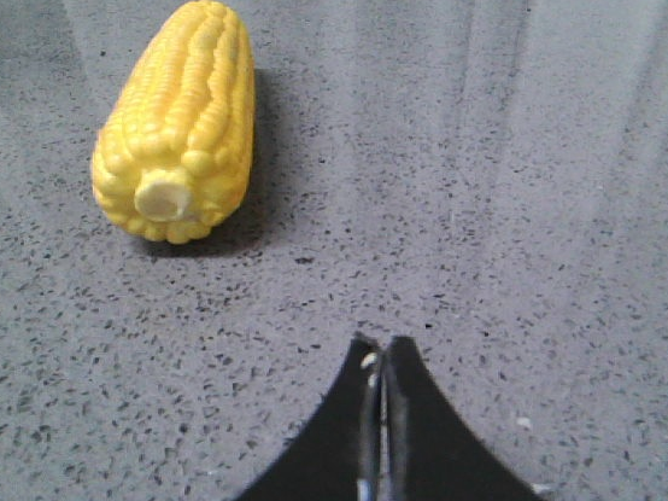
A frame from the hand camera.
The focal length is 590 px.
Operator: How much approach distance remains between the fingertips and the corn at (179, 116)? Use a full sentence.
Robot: The forward distance from the fingertips along the tool axis to the corn at (179, 116) is 3.5in.
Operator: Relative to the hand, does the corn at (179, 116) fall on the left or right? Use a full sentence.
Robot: Horizontally, the corn at (179, 116) is offset from the gripper to the left.
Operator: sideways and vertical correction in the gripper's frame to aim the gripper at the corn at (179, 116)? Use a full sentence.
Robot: Aligning the claw with the corn at (179, 116) in gripper coordinates takes 2.5in to the left and 1.4in up.
